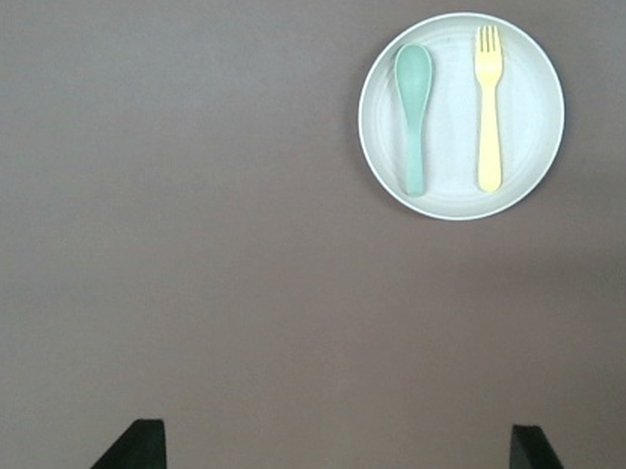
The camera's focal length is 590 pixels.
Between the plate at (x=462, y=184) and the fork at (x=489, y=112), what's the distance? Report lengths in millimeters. 78
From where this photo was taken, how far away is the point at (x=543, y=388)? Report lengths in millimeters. 625
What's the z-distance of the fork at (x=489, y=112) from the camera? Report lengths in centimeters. 56.8
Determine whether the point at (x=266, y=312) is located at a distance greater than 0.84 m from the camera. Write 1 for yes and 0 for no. 0
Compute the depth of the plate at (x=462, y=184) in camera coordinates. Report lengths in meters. 0.594
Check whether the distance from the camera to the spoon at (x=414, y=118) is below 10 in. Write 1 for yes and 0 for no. 0
